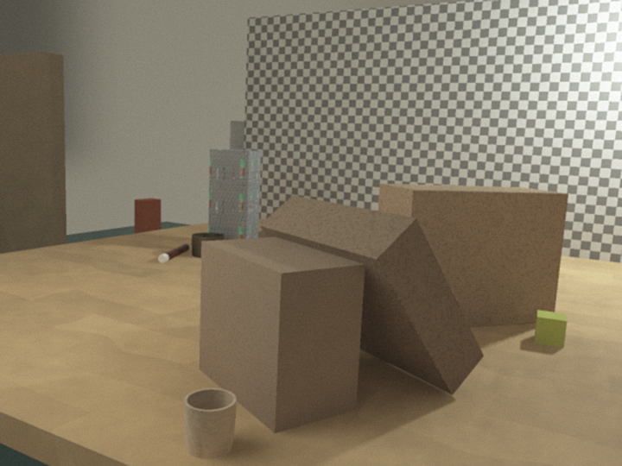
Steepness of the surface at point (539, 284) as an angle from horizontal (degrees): 90
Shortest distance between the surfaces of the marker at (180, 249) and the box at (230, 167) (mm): 34
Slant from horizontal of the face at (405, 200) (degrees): 90
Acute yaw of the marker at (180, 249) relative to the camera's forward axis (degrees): 7
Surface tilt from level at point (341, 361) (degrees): 90
